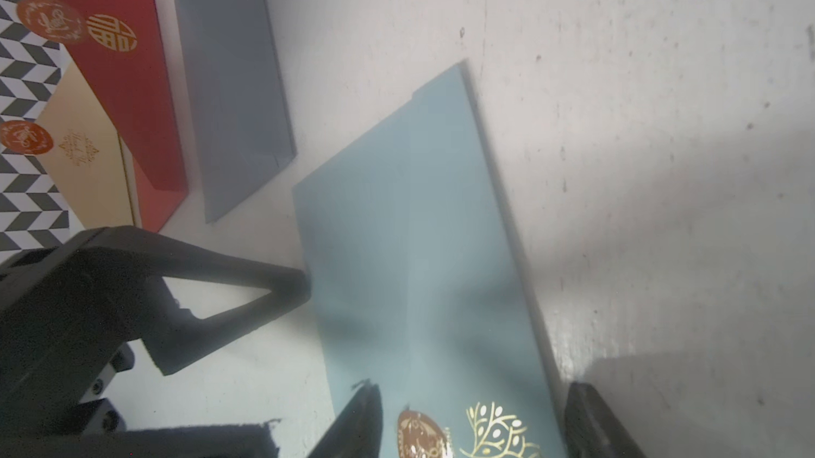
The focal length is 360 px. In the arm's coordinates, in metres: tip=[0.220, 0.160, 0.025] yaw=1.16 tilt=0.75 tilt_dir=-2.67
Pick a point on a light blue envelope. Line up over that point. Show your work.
Light blue envelope: pixel (419, 302)
Spot straight below the gripper: (490, 374)
Error right in the picture: about -0.028 m
Error up in the picture: about 0.014 m
Picture right, in the arm's axes = (cos(yaw), sin(yaw)) = (cos(1.16), sin(1.16)) = (0.399, 0.917)
Picture up, in the arm's axes = (-sin(yaw), cos(yaw)) = (-0.917, 0.399)
Move = error right * picture right + error up * picture up = -0.028 * (0.399, 0.917) + 0.014 * (-0.917, 0.399) = (-0.024, -0.020) m
Target = tip + move = (0.220, 0.160) + (-0.024, -0.020) = (0.196, 0.140) m
Length of the move = sqrt((-0.024)^2 + (-0.020)^2) = 0.031 m
Already lined up (within 0.02 m)? 0.031 >= 0.02, so no
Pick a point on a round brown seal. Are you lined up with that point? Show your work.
Round brown seal: pixel (426, 451)
Spot straight below the gripper: (490, 374)
Error right in the picture: about -0.025 m
Error up in the picture: about -0.033 m
Picture right, in the arm's axes = (cos(yaw), sin(yaw)) = (cos(1.16), sin(1.16)) = (0.399, 0.917)
Picture up, in the arm's axes = (-sin(yaw), cos(yaw)) = (-0.917, 0.399)
Move = error right * picture right + error up * picture up = -0.025 * (0.399, 0.917) + (-0.033) * (-0.917, 0.399) = (0.020, -0.036) m
Target = tip + move = (0.220, 0.160) + (0.020, -0.036) = (0.240, 0.124) m
Length of the move = sqrt(0.020^2 + (-0.036)^2) = 0.041 m
Lined up (within 0.02 m)? 0.041 >= 0.02, so no
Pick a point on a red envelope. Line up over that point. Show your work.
Red envelope: pixel (100, 17)
Spot straight below the gripper: (490, 374)
Error right in the picture: about -0.286 m
Error up in the picture: about 0.156 m
Picture right, in the arm's axes = (cos(yaw), sin(yaw)) = (cos(1.16), sin(1.16)) = (0.399, 0.917)
Picture up, in the arm's axes = (-sin(yaw), cos(yaw)) = (-0.917, 0.399)
Move = error right * picture right + error up * picture up = -0.286 * (0.399, 0.917) + 0.156 * (-0.917, 0.399) = (-0.257, -0.200) m
Target = tip + move = (0.220, 0.160) + (-0.257, -0.200) = (-0.037, -0.040) m
Length of the move = sqrt((-0.257)^2 + (-0.200)^2) = 0.326 m
Already lined up (within 0.02 m)? 0.326 >= 0.02, so no
